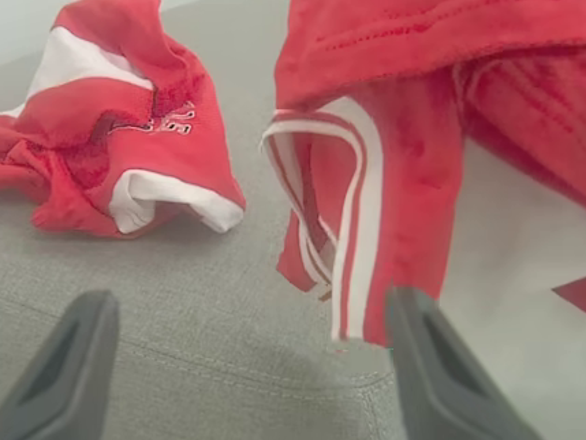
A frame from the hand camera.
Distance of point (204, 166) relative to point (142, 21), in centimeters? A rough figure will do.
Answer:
11 centimeters or so.
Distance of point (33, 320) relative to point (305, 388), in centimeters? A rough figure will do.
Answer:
17 centimeters or so.
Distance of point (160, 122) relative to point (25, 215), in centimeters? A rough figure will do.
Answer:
11 centimeters or so.
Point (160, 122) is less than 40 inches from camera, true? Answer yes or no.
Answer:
Yes.
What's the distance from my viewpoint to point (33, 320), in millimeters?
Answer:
Its depth is about 391 millimeters.
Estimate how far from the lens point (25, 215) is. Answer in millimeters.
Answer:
Roughly 438 millimeters.
